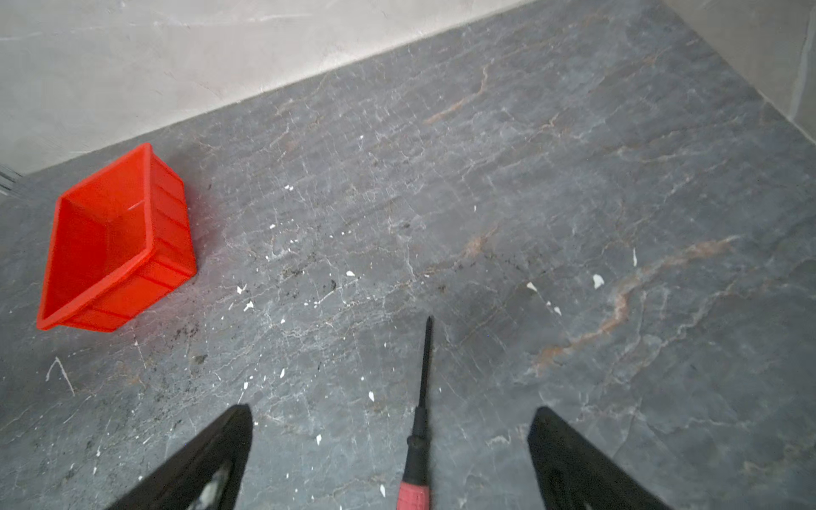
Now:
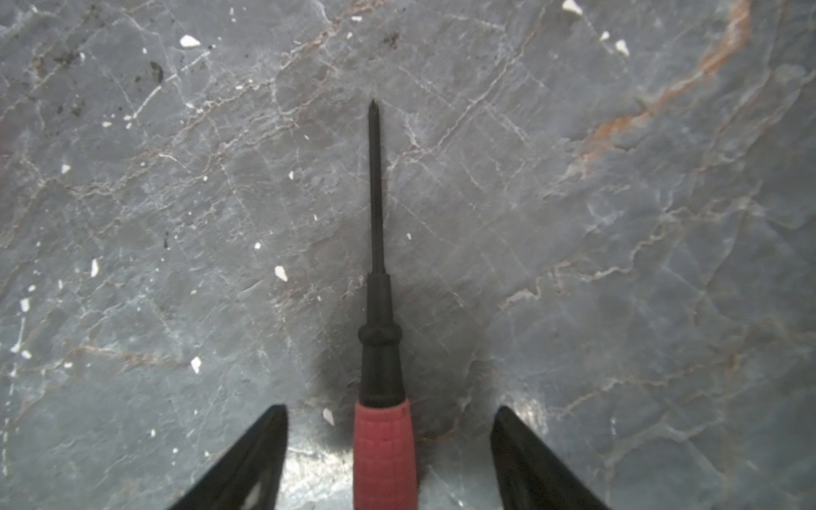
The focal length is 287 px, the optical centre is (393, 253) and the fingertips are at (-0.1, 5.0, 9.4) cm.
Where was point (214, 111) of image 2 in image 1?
[354, 307]
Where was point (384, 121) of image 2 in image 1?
[434, 326]
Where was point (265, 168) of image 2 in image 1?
[373, 339]
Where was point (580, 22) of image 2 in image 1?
[535, 294]
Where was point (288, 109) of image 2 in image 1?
[389, 312]
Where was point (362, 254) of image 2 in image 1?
[414, 395]
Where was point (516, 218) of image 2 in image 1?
[498, 391]
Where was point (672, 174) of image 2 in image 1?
[588, 384]
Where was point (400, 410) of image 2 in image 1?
[423, 489]
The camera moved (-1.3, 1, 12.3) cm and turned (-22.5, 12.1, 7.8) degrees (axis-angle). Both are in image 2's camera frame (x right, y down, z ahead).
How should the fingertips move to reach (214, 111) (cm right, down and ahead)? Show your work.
Match in image 1: (354, 307)
Lens distortion: small, but non-square pixels can throw off triangulation
Estimated depth ≈ 12.2 cm
Right of the camera ≈ -7.6 cm
Down from the camera ≈ -5.7 cm
From the fingertips = (right, down, depth) − fingertips = (-7.6, -5.7, 12.2) − (-0.1, 5.0, 9.4) = (-7.5, -10.7, 2.8) cm
If I closed now, would that point be between the fingertips? no
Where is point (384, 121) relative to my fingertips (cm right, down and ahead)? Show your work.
Match in image 1: (434, 326)
Lens distortion: small, but non-square pixels can throw off triangulation
Estimated depth ≈ 11.5 cm
Right of the camera ≈ -0.4 cm
Down from the camera ≈ -5.0 cm
From the fingertips = (right, down, depth) − fingertips = (-0.4, -5.0, 11.5) − (-0.1, 5.0, 9.4) = (-0.3, -10.0, 2.1) cm
If I closed now, would that point be between the fingertips? no
